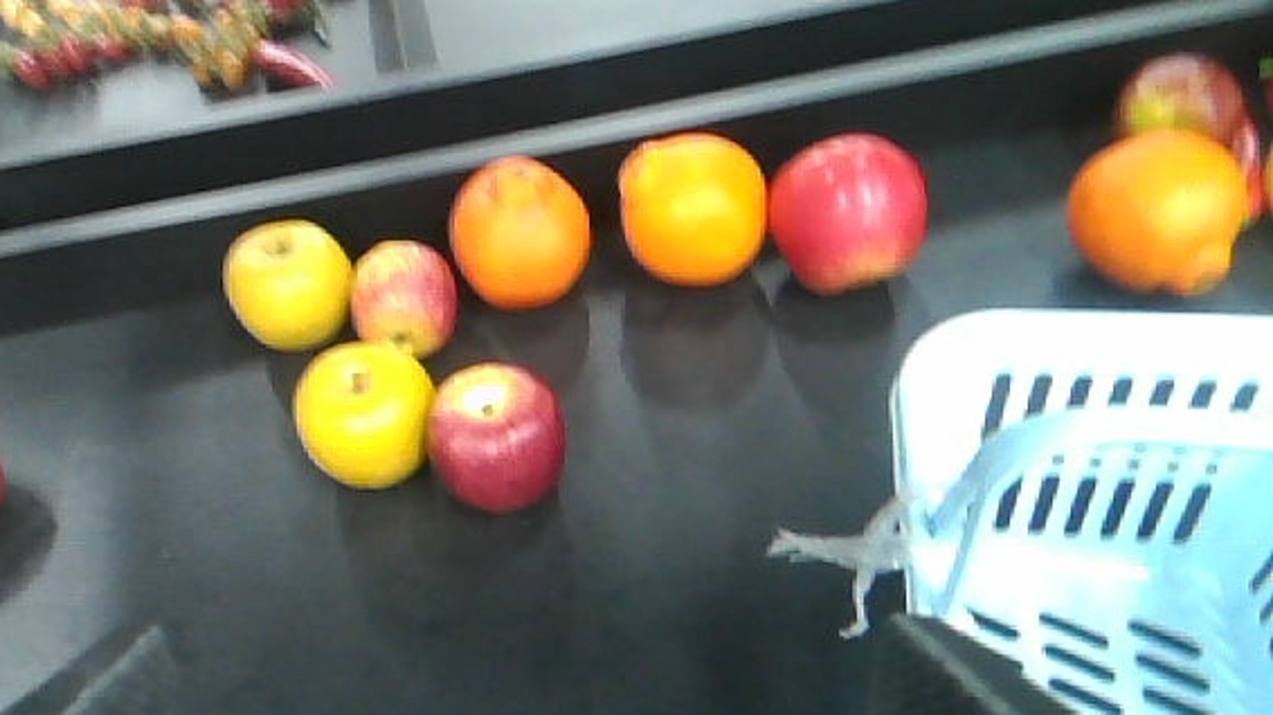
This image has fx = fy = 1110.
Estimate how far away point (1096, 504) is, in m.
0.533
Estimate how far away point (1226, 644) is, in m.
0.526
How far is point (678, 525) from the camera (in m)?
0.610
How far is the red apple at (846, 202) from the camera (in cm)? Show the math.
Real size ≈ 9.0 cm
Endpoints: (826, 141), (873, 282)
Apparent size = √((873 - 826)² + (282 - 141)²) = 149 px
Depth = focal length · real size / apparent size = 1110 · 9.0 / 149 = 67.0 cm
